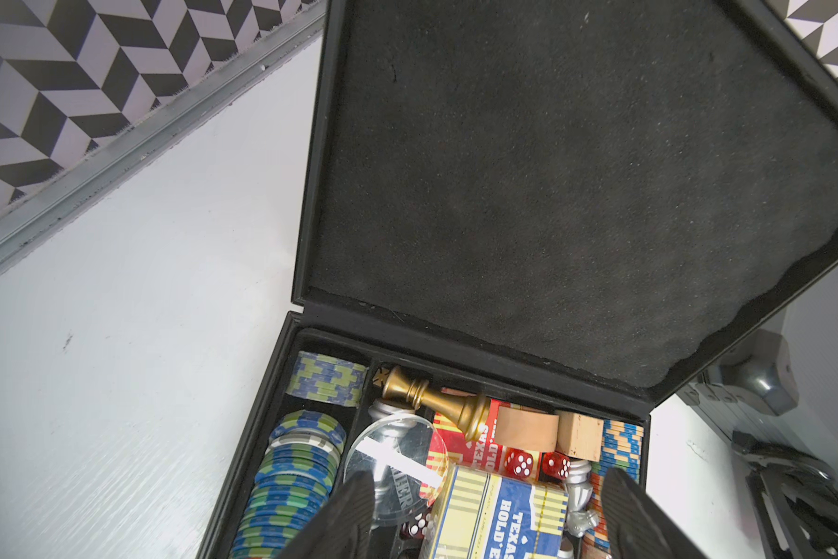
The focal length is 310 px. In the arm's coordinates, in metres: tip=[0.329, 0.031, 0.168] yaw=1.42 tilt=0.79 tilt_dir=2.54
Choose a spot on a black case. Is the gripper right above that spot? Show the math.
Black case: at (357, 330)
Going straight down, the gripper lands at: (378, 410)
Gap right in the image ~ -0.017 m
Gap up in the image ~ 0.048 m
Image right, in the arm's axes = (cos(yaw), sin(yaw)) = (cos(1.42), sin(1.42)) = (0.150, 0.989)
Image up, in the arm's axes = (-sin(yaw), cos(yaw)) = (-0.989, 0.150)
Move = gap right * image right + gap up * image up = -0.017 * (0.150, 0.989) + 0.048 * (-0.989, 0.150) = (-0.050, -0.010) m
Goal = tip + move = (0.329, 0.031) + (-0.050, -0.010) = (0.279, 0.021) m
Length of the move = sqrt((-0.050)**2 + (-0.010)**2) = 0.051 m
Lined up (within 0.02 m)? 0.051 >= 0.02, so no
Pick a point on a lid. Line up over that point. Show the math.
Lid: at (587, 180)
Going straight down, the gripper lands at: (378, 410)
Gap right in the image ~ 0.080 m
Gap up in the image ~ 0.114 m
Image right, in the arm's axes = (cos(yaw), sin(yaw)) = (cos(1.42), sin(1.42)) = (0.150, 0.989)
Image up, in the arm's axes = (-sin(yaw), cos(yaw)) = (-0.989, 0.150)
Move = gap right * image right + gap up * image up = 0.080 * (0.150, 0.989) + 0.114 * (-0.989, 0.150) = (-0.101, 0.096) m
Goal = tip + move = (0.329, 0.031) + (-0.101, 0.096) = (0.228, 0.127) m
Length of the move = sqrt((-0.101)**2 + 0.096**2) = 0.139 m
Lined up before the move (within 0.02 m)? 0.139 >= 0.02, so no
